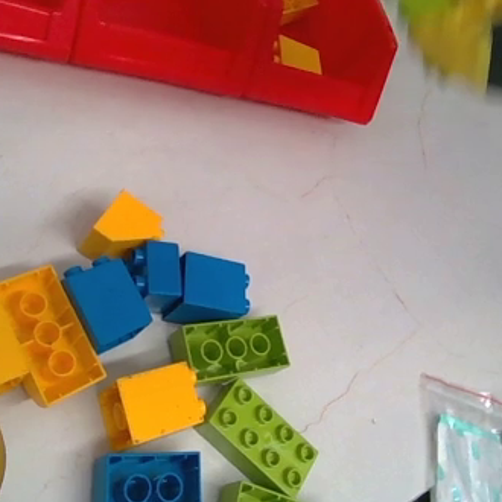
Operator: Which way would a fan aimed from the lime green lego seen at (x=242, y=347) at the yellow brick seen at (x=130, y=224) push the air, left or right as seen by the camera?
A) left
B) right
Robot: A) left
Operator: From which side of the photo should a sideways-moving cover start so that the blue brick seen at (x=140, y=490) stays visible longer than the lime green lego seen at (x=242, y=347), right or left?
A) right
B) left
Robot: A) right
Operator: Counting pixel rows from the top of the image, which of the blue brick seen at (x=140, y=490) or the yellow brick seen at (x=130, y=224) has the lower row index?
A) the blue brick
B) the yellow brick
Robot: B) the yellow brick
